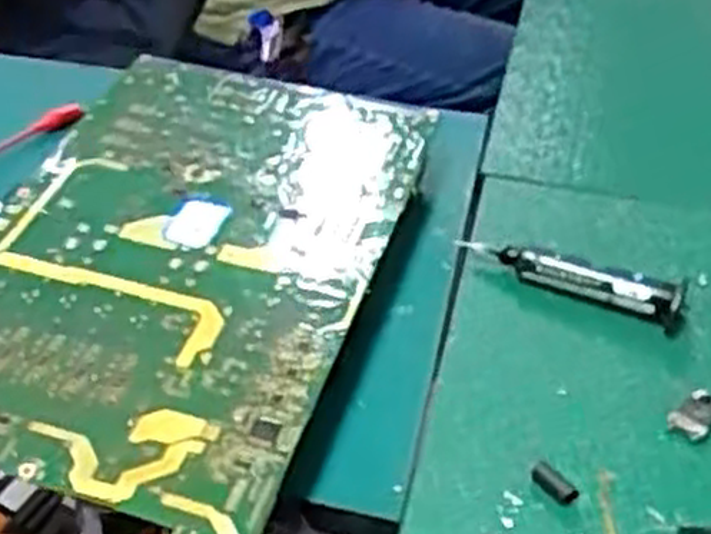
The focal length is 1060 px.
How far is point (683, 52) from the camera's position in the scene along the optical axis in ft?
2.62

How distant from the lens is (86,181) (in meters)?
0.57

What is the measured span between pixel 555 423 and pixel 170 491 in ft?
0.60

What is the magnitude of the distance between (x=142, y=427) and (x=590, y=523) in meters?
0.19

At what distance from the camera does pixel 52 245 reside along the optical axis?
0.53 metres

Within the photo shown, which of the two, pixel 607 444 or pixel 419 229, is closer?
pixel 607 444

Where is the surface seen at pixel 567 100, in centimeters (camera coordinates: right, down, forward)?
(13.5, -10.8, 74.6)

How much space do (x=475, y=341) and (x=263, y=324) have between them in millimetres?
111

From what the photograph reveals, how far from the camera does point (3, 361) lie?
46.0 cm

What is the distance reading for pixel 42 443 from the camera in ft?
1.40

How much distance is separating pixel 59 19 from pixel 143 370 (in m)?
1.03

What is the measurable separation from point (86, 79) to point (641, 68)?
0.38 meters

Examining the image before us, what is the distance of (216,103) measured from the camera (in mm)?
643

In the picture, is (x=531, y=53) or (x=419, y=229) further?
(x=531, y=53)

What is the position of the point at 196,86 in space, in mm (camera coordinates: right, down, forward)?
(-98, -111, 655)

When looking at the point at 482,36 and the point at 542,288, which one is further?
the point at 482,36

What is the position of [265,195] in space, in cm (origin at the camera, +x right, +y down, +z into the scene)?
(-4.9, -3.9, 57.8)

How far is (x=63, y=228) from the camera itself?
54.0 centimetres

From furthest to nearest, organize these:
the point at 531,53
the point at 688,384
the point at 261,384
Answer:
the point at 531,53
the point at 688,384
the point at 261,384

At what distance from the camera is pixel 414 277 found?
58.7cm

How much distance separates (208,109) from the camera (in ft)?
2.10

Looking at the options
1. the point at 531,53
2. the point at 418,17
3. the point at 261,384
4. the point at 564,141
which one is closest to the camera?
the point at 261,384

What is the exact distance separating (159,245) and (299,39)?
34.11 inches
